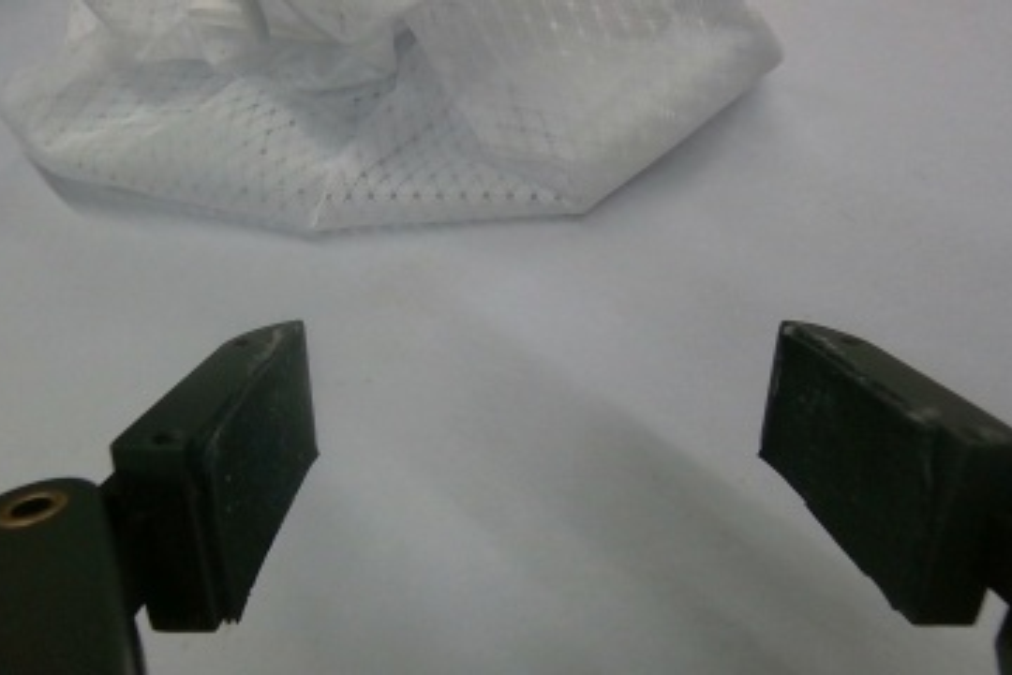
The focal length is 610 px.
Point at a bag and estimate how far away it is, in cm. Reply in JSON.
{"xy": [389, 119], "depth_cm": 18.8}
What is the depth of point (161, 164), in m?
0.189
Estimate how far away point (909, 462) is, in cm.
6.9
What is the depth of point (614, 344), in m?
0.153
